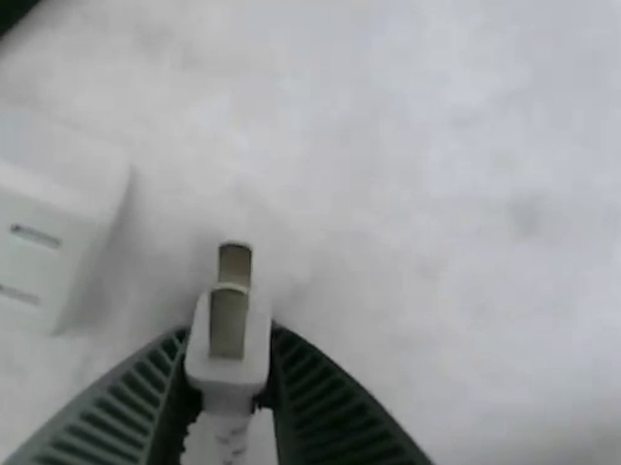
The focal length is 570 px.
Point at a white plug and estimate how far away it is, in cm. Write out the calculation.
Pixel: (231, 332)
Opposite edges: (188, 348), (268, 365)
Apparent span = √((268 − 188)² + (365 − 348)²) = 82 px
Real span ≈ 1.6 cm
Depth = focal length × real span / apparent span = 570 × 1.6 / 82 = 11.1 cm
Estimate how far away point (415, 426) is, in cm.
17.3
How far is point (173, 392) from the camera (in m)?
0.102
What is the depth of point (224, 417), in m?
0.119
